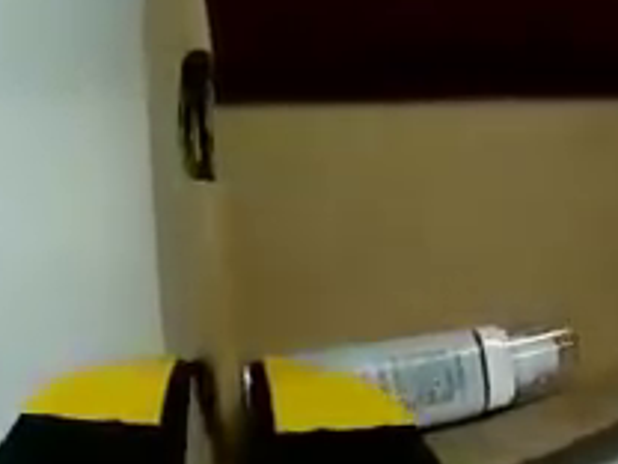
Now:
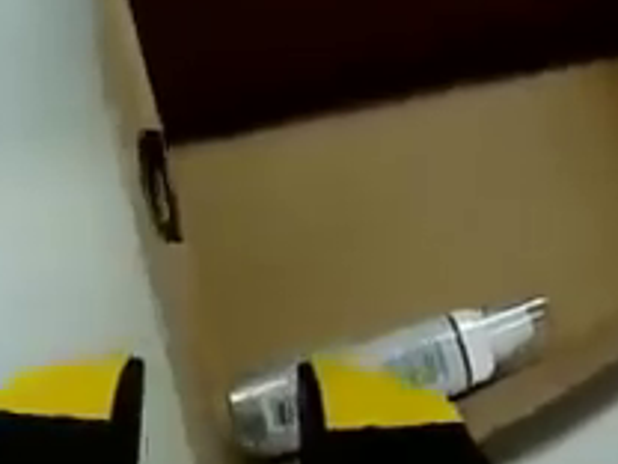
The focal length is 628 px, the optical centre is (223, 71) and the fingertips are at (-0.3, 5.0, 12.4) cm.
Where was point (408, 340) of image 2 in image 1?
[431, 349]
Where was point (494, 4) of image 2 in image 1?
[561, 15]
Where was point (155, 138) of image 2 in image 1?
[203, 64]
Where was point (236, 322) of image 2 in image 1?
[254, 300]
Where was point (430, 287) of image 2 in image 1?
[463, 296]
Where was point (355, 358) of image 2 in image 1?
[359, 359]
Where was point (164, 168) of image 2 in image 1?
[207, 100]
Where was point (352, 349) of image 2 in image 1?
[372, 347]
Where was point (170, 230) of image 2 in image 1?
[202, 170]
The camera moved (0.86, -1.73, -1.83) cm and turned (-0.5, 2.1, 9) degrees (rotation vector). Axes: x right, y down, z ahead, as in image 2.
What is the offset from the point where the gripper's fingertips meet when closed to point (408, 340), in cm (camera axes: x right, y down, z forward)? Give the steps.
Match in image 1: (431, 349)
Lens distortion: too large to triangulate
Estimated depth ≈ 18.2 cm
Right of the camera ≈ 5.9 cm
Down from the camera ≈ 8.6 cm
Offset = (right, down, depth) − fingertips = (5.9, 8.6, 18.2) − (-0.3, 5.0, 12.4) = (6.2, 3.6, 5.8) cm
Would closing now pinch that exact spot? no
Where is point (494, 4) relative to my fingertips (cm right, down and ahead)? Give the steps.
Match in image 1: (561, 15)
Lens distortion: too large to triangulate
Estimated depth ≈ 25.8 cm
Right of the camera ≈ 12.0 cm
Down from the camera ≈ -2.9 cm
Offset = (right, down, depth) − fingertips = (12.0, -2.9, 25.8) − (-0.3, 5.0, 12.4) = (12.3, -7.9, 13.4) cm
Would closing now pinch that exact spot? no
